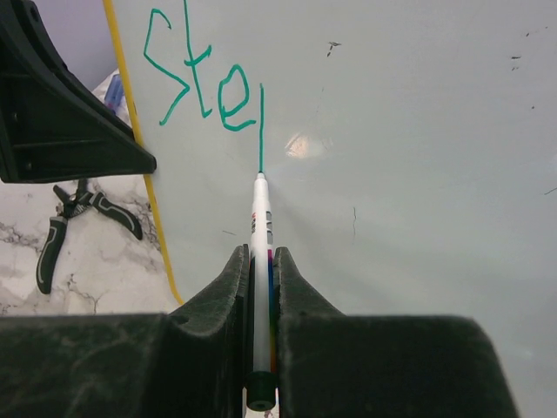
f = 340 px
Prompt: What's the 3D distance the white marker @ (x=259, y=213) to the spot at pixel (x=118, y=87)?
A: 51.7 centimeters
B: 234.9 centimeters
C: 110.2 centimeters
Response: A

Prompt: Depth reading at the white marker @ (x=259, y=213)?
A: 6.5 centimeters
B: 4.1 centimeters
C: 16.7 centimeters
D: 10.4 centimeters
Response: C

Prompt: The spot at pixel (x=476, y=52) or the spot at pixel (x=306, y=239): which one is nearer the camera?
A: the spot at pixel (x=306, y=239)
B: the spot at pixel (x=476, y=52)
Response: B

